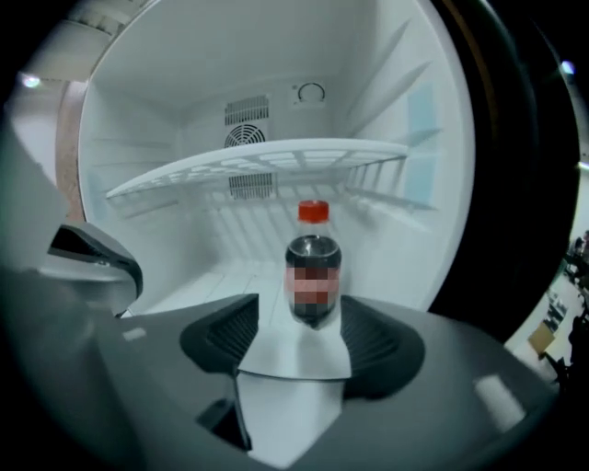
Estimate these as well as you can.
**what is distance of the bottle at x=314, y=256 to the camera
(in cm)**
About 12.6 cm.

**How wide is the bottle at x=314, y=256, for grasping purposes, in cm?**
I'd say 5.2 cm.

